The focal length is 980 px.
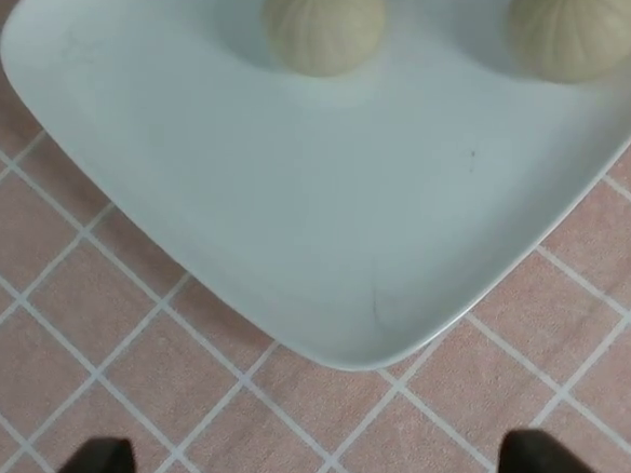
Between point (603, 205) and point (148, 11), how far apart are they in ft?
0.712

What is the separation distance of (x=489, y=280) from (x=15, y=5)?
238mm

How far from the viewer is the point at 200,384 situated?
396 millimetres

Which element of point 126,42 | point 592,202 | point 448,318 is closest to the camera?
point 448,318

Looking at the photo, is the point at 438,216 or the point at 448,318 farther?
the point at 438,216

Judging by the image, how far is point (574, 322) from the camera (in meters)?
0.390

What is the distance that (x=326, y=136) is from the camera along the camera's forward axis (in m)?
0.420

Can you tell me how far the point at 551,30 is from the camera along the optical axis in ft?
1.275

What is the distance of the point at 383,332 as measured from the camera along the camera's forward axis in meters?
0.389

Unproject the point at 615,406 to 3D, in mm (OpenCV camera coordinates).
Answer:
(114, 65, 379)

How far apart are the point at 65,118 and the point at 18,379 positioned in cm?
11.5

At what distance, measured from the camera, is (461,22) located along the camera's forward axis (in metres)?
0.429

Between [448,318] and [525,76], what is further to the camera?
[525,76]

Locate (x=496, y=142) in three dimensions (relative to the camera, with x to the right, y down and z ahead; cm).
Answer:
(7.5, -3.9, 41.2)

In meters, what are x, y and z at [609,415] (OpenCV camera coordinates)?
(0.112, 0.068, 0.379)

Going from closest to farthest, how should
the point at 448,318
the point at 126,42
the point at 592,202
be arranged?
the point at 448,318 < the point at 592,202 < the point at 126,42

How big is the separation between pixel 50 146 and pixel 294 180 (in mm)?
113

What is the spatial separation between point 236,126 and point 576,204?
146 millimetres

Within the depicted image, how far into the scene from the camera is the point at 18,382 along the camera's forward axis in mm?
404

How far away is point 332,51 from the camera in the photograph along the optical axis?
0.406 meters

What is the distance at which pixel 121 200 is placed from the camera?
1.341 ft

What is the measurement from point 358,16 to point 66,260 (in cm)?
16.1

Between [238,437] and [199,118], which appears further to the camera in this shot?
[199,118]
